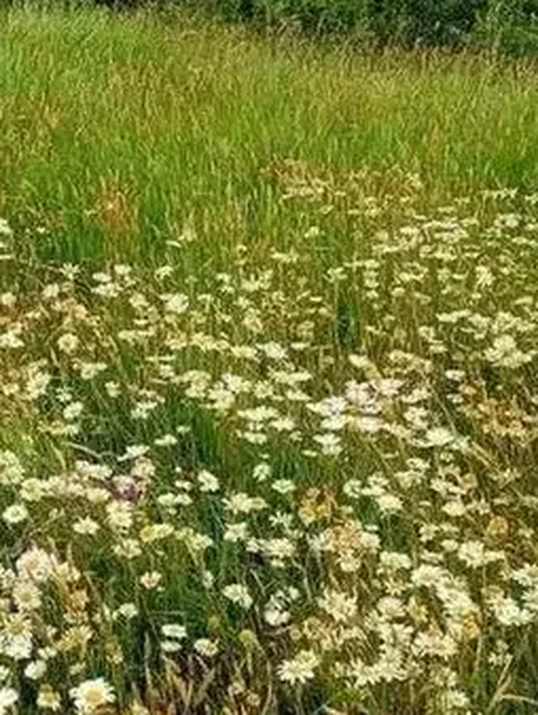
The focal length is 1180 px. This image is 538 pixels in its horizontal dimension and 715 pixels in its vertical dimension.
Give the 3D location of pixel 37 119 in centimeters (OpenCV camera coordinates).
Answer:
(-112, -116, 563)

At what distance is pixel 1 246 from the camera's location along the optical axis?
3.92m

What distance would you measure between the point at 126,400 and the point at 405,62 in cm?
736

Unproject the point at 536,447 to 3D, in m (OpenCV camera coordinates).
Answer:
(0.65, 0.22, 2.96)

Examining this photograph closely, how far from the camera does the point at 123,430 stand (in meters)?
2.99

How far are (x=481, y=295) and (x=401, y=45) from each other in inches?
333

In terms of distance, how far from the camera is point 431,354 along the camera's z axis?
11.3ft

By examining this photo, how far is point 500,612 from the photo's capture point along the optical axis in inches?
82.3

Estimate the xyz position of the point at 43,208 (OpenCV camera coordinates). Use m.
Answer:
(-0.89, -0.59, 4.58)

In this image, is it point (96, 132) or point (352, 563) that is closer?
point (352, 563)

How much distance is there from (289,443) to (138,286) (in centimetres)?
116

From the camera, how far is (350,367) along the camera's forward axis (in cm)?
337

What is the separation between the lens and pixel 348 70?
8.65 meters

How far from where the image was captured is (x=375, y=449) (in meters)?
2.71

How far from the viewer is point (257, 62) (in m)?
8.42

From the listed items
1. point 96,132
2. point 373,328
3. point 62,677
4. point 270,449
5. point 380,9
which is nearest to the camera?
point 62,677

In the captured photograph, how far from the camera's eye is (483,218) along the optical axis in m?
4.75

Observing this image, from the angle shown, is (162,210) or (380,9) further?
(380,9)

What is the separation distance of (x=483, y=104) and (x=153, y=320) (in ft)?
14.7

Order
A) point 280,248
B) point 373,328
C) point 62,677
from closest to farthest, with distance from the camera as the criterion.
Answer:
point 62,677 → point 373,328 → point 280,248

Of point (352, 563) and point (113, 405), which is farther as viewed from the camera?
point (113, 405)

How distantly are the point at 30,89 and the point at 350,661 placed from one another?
16.5ft

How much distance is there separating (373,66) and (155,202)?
518cm
